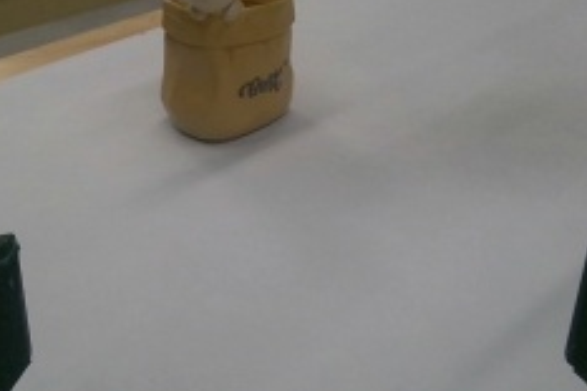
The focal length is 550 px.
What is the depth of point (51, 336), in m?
0.231
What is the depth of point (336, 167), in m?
0.314
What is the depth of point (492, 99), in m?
0.365
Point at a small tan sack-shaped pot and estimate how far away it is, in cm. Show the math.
Position in the image: (230, 76)
Endpoints: (165, 58), (288, 58)
Size in the image = 288 − 165 = 123 px
True size ≈ 7.4 cm
Distance = focal length × true size ÷ size in the image = 550 × 7.4 ÷ 123 = 33.1 cm
